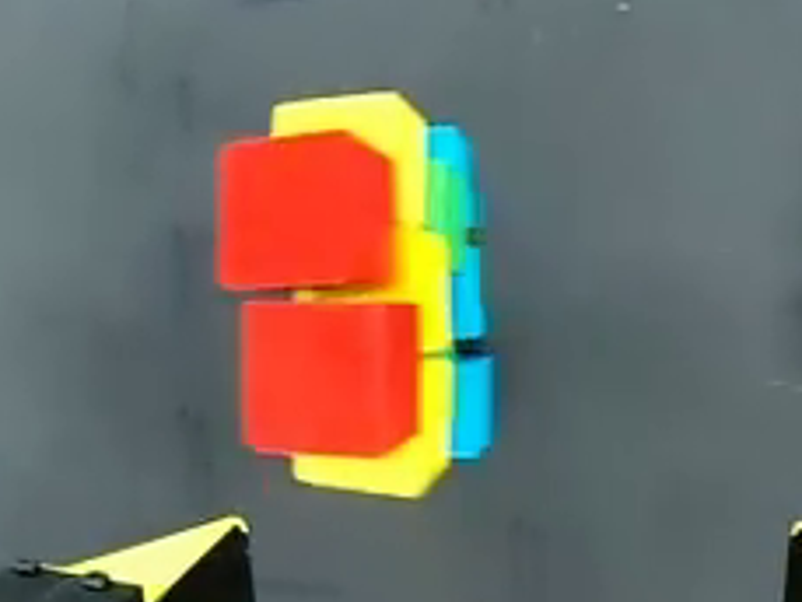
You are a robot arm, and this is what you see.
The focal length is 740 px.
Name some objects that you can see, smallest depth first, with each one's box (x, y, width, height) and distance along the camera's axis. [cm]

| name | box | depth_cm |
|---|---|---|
| red block | [242, 301, 178, 154] | 13.5 |
| red block | [217, 130, 175, 160] | 13.8 |
| yellow block | [291, 357, 164, 140] | 16.3 |
| yellow block | [270, 91, 157, 137] | 17.2 |
| yellow block | [294, 228, 158, 126] | 18.0 |
| green block | [427, 161, 42, 112] | 21.1 |
| blue block | [448, 357, 46, 105] | 22.7 |
| blue block | [448, 248, 39, 95] | 23.7 |

